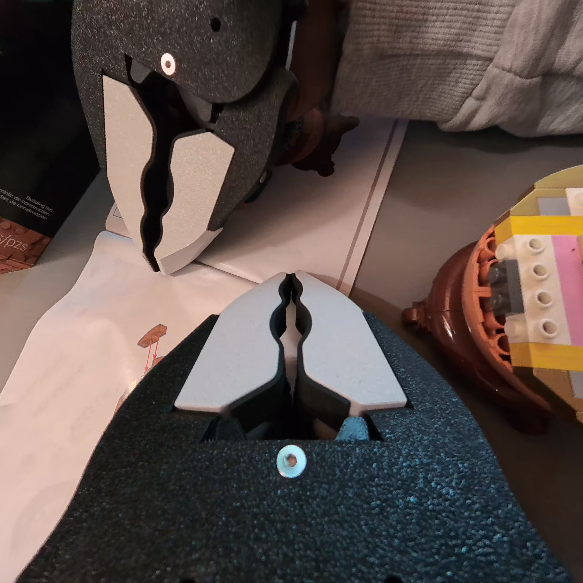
- farther from camera (point x=450, y=323 vs point x=131, y=344): point x=131, y=344
- farther from camera (point x=310, y=382 vs point x=168, y=225): point x=168, y=225
- farther from camera (point x=100, y=234 vs point x=195, y=183): point x=100, y=234
- 3D distance between point x=107, y=50 and point x=100, y=234: 11.5 cm
- camera range to point x=107, y=50: 9.5 cm
